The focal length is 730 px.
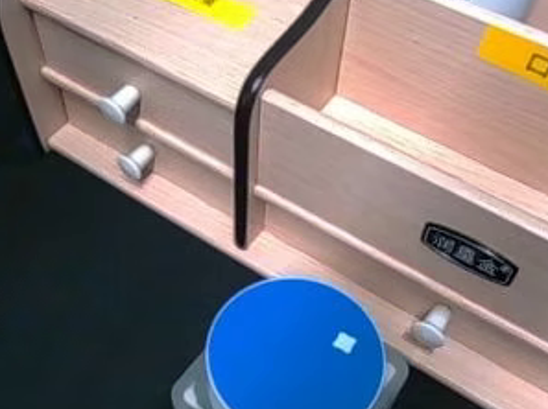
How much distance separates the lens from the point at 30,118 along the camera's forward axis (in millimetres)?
312

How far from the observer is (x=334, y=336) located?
221mm

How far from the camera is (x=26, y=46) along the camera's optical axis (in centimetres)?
28.6

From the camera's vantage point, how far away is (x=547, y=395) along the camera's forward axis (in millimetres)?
263

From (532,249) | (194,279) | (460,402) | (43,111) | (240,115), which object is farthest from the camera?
(43,111)

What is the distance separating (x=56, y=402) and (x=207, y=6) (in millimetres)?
156

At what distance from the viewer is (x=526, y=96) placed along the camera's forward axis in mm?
245

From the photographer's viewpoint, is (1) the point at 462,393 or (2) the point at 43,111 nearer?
(1) the point at 462,393

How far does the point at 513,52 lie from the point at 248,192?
0.326ft

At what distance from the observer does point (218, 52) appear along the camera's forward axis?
25.4 centimetres

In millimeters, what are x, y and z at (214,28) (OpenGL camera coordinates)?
(-21, 63, -262)

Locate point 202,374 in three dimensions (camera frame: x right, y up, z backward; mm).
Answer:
(-23, -55, -231)

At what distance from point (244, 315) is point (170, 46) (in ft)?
0.325

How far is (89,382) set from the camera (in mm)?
264

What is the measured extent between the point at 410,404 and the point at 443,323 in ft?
0.108

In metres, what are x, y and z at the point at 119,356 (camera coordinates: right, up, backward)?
(-0.059, -0.058, -0.271)

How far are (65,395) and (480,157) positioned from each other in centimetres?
17.6

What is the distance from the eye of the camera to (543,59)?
233 mm

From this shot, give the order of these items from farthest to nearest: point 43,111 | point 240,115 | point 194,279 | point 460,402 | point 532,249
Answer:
1. point 43,111
2. point 194,279
3. point 460,402
4. point 240,115
5. point 532,249

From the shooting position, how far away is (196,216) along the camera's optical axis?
30.6 centimetres

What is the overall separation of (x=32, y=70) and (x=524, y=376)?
0.736 ft

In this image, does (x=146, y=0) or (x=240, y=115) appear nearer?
(x=240, y=115)

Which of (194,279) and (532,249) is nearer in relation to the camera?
(532,249)
